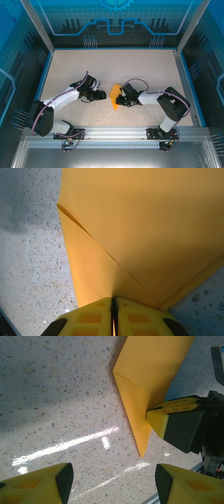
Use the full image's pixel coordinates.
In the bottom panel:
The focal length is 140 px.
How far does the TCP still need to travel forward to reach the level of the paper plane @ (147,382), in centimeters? 11.5 centimeters
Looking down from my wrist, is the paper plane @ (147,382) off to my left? no
